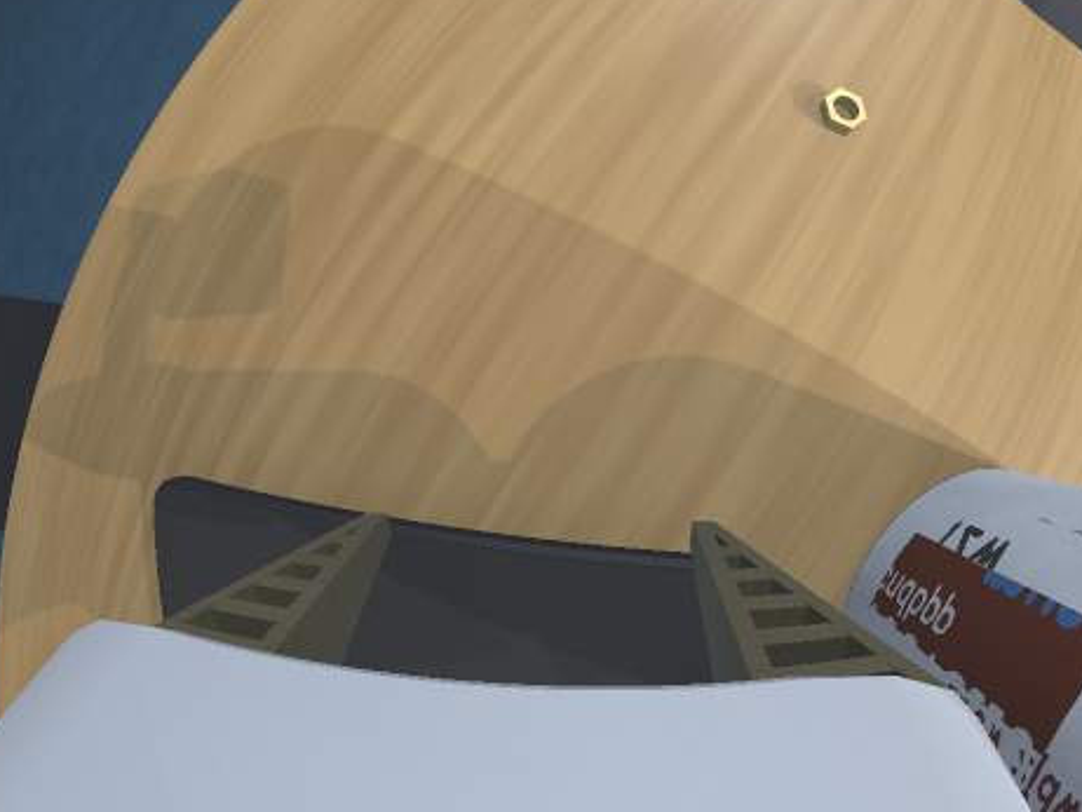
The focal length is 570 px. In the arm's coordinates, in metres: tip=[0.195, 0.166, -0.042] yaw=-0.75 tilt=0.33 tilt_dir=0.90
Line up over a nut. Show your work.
Nut: at (848, 106)
Spot straight below the gripper: (549, 503)
Error right in the picture ≈ 0.069 m
Error up in the picture ≈ 0.093 m
Picture right, in the arm's axes = (cos(yaw), sin(yaw)) = (cos(-0.75), sin(-0.75)) = (0.732, -0.682)
Picture up, in the arm's axes = (-sin(yaw), cos(yaw)) = (0.682, 0.732)
Move = error right × picture right + error up × picture up = 0.069 × (0.732, -0.682) + 0.093 × (0.682, 0.732) = (0.114, 0.021) m
New position = tip + move = (0.195, 0.166) + (0.114, 0.021) = (0.309, 0.187) m
Length of the move = √(0.114² + 0.021²) = 0.116 m
Lined up before the move (within 0.02 m)? 0.116 ≥ 0.02, so no
